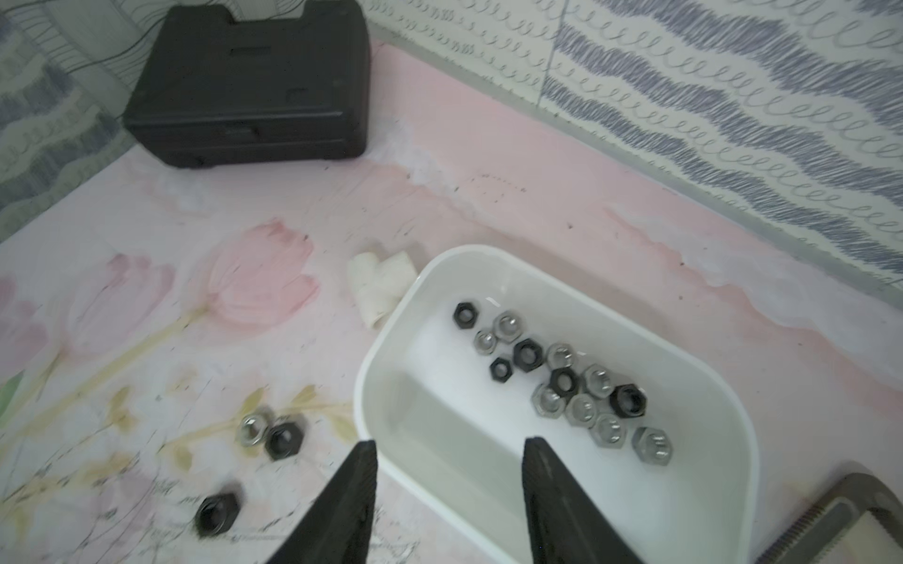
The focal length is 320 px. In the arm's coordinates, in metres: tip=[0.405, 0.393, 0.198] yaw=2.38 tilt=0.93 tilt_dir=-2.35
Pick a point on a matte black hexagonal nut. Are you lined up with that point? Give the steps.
Matte black hexagonal nut: at (217, 512)
Where the gripper would land, going straight down: (443, 451)
Gap right in the image ≈ -0.173 m
Gap up in the image ≈ -0.040 m
Image right, in the arm's axes = (cos(yaw), sin(yaw)) = (cos(2.38), sin(2.38)) = (-0.724, 0.690)
Image up, in the arm's axes = (-sin(yaw), cos(yaw)) = (-0.690, -0.724)
Move = gap right × image right + gap up × image up = -0.173 × (-0.724, 0.690) + (-0.040) × (-0.690, -0.724) = (0.153, -0.090) m
Goal = tip + move = (0.405, 0.393) + (0.153, -0.090) = (0.558, 0.303) m
Distance to move = √(0.153² + (-0.090)²) = 0.178 m
Lined up (within 0.02 m)? 0.178 ≥ 0.02, so no
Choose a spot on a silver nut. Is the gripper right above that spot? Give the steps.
Silver nut: at (653, 447)
Where the gripper would land, going straight down: (443, 451)
Gap right in the image ≈ 0.173 m
Gap up in the image ≈ 0.004 m
Image right, in the arm's axes = (cos(yaw), sin(yaw)) = (cos(2.38), sin(2.38)) = (-0.724, 0.690)
Image up, in the arm's axes = (-sin(yaw), cos(yaw)) = (-0.690, -0.724)
Move = gap right × image right + gap up × image up = 0.173 × (-0.724, 0.690) + 0.004 × (-0.690, -0.724) = (-0.128, 0.116) m
Goal = tip + move = (0.405, 0.393) + (-0.128, 0.116) = (0.277, 0.509) m
Distance to move = √((-0.128)² + 0.116²) = 0.173 m
Lined up (within 0.02 m)? 0.173 ≥ 0.02, so no
